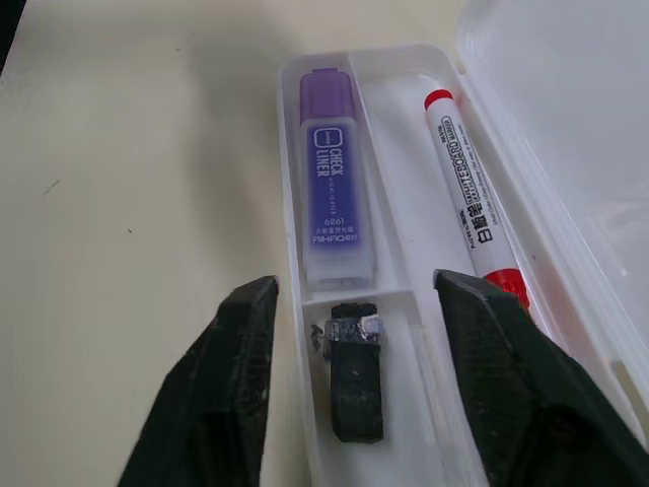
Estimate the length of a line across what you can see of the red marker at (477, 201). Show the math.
Real size ≈ 1.4 cm
Opposite edges: (455, 209), (492, 197)
Size in pixels = sqrt((492 - 455)^2 + (209 - 197)^2) = 39 px
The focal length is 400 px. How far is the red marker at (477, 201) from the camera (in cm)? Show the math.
Depth = focal length * real size / size in pixels = 400 * 1.4 / 39 = 14.4 cm
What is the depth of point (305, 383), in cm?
12.9
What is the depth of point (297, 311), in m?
0.14
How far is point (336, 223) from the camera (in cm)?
14.3
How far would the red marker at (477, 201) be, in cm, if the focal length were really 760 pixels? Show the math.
Depth = focal length * real size / size in pixels = 760 * 1.4 / 39 = 27.3 cm
